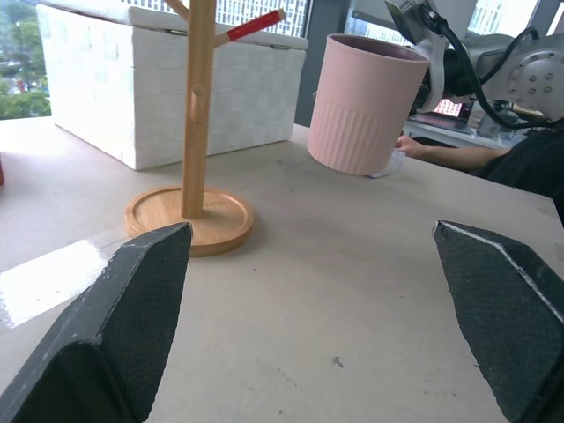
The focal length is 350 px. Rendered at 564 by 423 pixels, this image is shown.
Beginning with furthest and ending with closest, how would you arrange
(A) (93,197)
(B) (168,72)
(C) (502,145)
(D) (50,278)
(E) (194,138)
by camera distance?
(C) (502,145) → (B) (168,72) → (A) (93,197) → (E) (194,138) → (D) (50,278)

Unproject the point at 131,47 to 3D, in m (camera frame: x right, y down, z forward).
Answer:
(-0.159, -0.175, 0.364)

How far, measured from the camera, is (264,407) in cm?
18.7

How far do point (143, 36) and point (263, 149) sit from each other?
26.4cm

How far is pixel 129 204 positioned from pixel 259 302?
0.161m

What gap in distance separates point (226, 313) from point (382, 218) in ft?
0.807

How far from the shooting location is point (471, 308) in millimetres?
79

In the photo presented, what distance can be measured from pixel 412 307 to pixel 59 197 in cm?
34.1

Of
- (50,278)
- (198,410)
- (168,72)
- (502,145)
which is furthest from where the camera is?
(502,145)

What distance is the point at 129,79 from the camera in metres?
0.383

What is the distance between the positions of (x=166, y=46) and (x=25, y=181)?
0.210 metres

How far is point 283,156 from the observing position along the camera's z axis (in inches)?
22.51

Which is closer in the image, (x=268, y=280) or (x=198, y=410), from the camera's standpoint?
(x=198, y=410)

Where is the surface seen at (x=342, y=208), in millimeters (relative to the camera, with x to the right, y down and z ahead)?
(75, -5, 432)

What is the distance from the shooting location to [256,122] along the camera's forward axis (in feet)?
1.910

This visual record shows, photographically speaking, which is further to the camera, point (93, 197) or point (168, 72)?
point (168, 72)

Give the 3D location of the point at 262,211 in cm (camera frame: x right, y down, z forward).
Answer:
(-2.2, -0.1, 39.0)

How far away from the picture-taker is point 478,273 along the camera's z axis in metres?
0.077

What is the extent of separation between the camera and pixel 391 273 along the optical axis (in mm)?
323

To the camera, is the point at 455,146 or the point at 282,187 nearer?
the point at 282,187

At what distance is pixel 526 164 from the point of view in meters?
0.848

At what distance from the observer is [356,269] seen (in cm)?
32.0

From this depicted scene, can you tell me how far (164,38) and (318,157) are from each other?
0.224m
